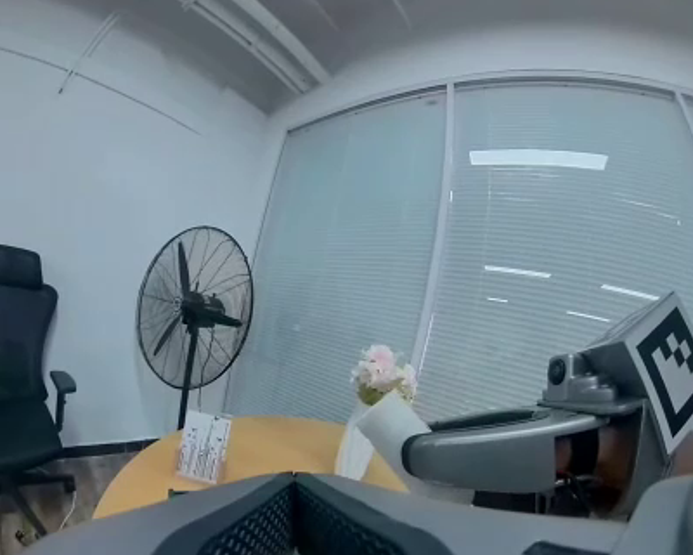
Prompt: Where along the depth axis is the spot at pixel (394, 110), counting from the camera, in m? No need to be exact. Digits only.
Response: 1.4

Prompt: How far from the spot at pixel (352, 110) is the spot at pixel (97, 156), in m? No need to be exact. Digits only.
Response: 1.5

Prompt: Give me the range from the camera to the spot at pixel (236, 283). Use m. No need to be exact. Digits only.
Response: 1.1

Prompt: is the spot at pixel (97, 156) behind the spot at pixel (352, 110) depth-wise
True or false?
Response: False.

